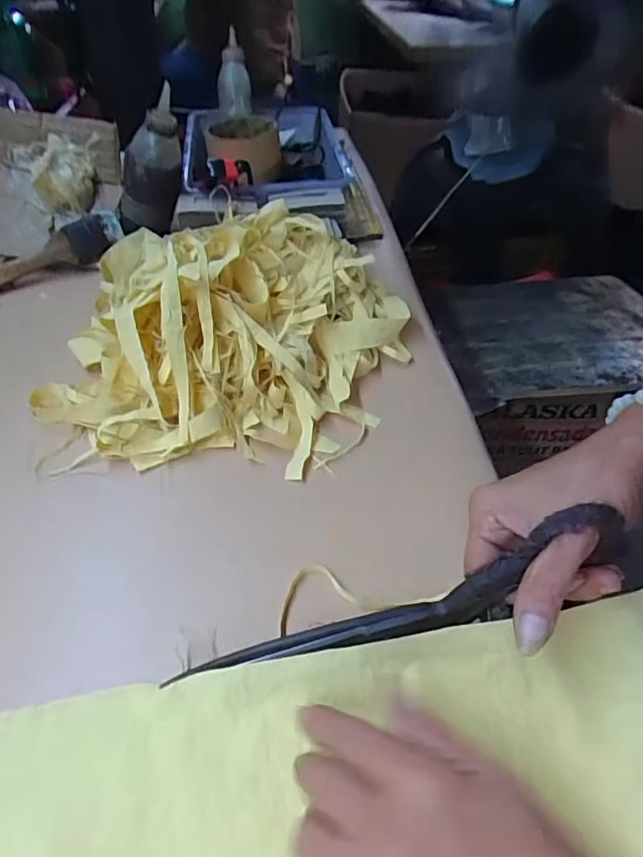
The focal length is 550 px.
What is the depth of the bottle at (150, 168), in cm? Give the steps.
Opposite edges: (166, 82), (155, 233)
Physical span ≈ 14.2 cm
Span in pixels = √((166 - 155)² + (233 - 82)²) = 151 px
Distance from the camera = focal length × physical span / span in pixels = 550 × 14.2 / 151 = 51.7 cm
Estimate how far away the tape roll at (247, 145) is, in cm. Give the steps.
Opposite edges: (206, 149), (281, 149)
Physical span ≈ 8.8 cm
Span in pixels = 281 - 206 = 75 px
Distance from the camera = focal length × physical span / span in pixels = 550 × 8.8 / 75 = 64.5 cm
